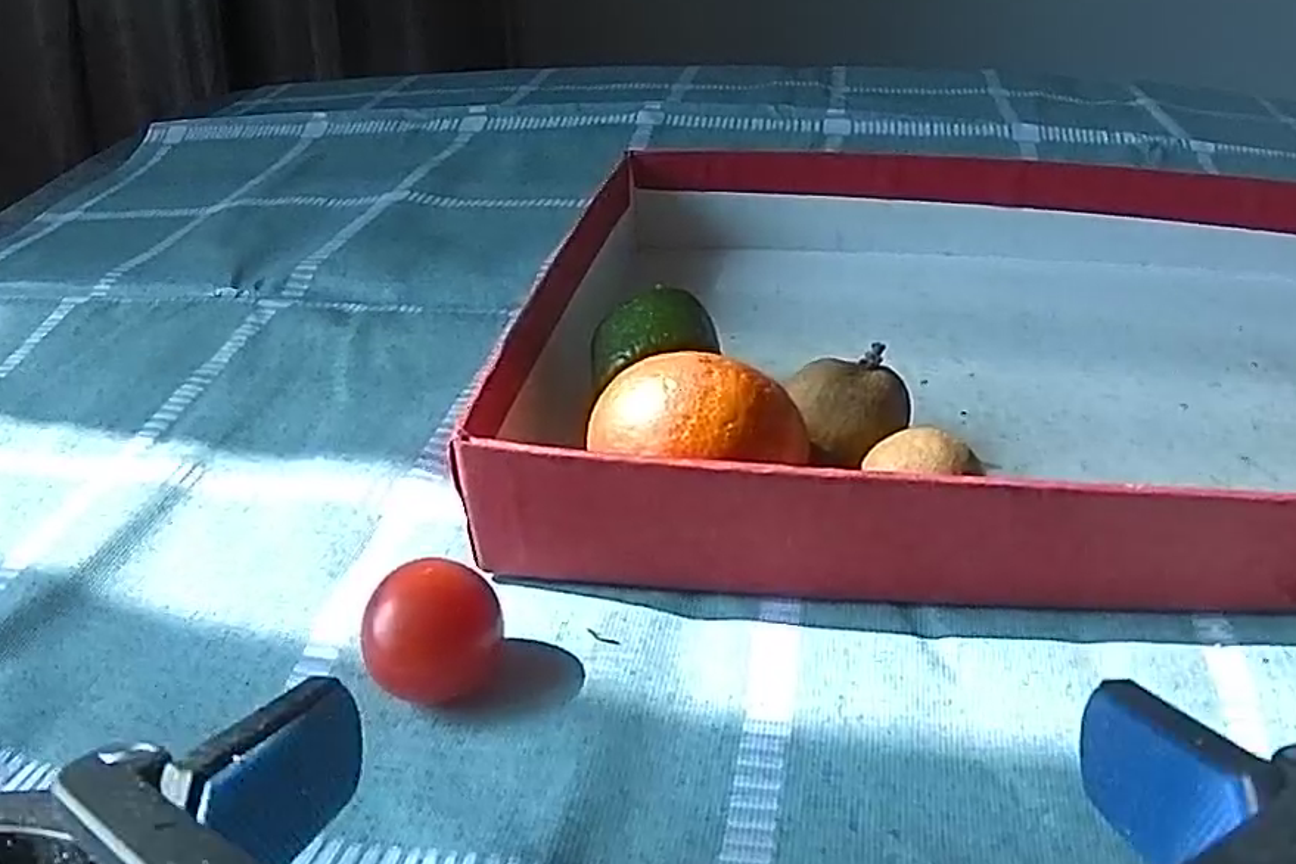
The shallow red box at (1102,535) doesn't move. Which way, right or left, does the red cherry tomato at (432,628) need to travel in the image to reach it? right
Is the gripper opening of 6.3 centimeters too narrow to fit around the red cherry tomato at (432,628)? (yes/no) No
